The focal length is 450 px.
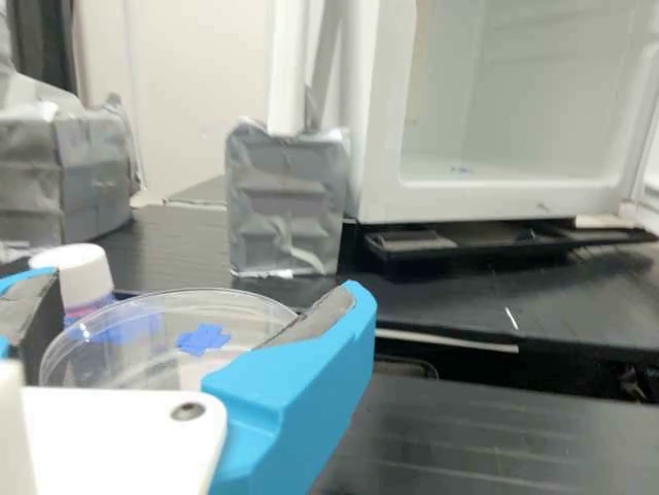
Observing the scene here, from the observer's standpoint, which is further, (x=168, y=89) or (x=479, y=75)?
(x=168, y=89)

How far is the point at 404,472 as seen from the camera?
17.4 centimetres

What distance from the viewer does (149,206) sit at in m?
0.568

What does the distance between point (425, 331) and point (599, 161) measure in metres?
0.338

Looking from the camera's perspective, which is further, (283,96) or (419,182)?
(419,182)

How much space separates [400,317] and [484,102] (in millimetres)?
470

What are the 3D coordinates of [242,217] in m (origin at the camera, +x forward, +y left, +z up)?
(0.354, 0.072, 0.024)

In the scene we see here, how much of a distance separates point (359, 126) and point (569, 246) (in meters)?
0.228

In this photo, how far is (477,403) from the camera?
21.4 cm

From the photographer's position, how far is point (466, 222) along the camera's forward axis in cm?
43.6

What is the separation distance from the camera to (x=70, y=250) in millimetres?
289

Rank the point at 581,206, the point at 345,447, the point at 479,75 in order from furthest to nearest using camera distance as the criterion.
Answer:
the point at 479,75
the point at 581,206
the point at 345,447

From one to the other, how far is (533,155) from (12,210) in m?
0.568

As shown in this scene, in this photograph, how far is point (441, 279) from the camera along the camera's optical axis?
374mm

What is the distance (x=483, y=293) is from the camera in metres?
0.351

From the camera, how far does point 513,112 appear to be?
0.609 meters

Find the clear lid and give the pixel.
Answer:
(166, 359)

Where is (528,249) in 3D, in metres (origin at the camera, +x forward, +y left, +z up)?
(0.405, -0.175, -0.002)
